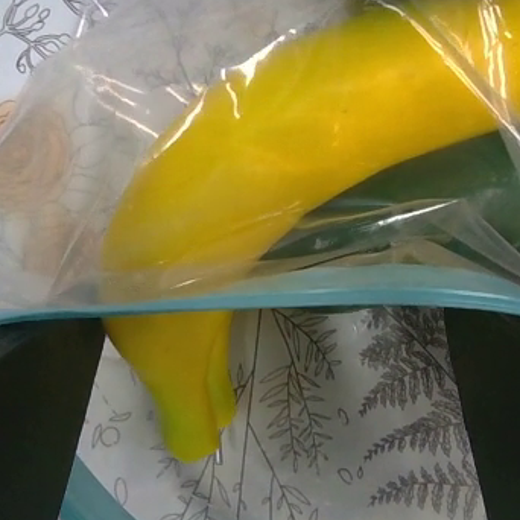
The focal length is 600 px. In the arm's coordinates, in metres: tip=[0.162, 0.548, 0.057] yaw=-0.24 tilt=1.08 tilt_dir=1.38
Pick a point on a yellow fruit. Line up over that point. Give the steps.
Yellow fruit: pixel (345, 101)
Where the gripper would land: (288, 303)
Offset right in the image ≈ 0.019 m
Offset up in the image ≈ 0.038 m
Image right, in the arm's axes = (cos(yaw), sin(yaw)) = (cos(-0.24), sin(-0.24)) = (0.971, -0.238)
Image up, in the arm's axes = (-sin(yaw), cos(yaw)) = (0.238, 0.971)
Move = offset right × image right + offset up × image up = 0.019 × (0.971, -0.238) + 0.038 × (0.238, 0.971) = (0.027, 0.032) m
Goal = tip + move = (0.162, 0.548) + (0.027, 0.032) = (0.189, 0.580) m
Length of the move = √(0.027² + 0.032²) = 0.042 m
Lined up to begin with (within 0.02 m)? 0.042 ≥ 0.02, so no
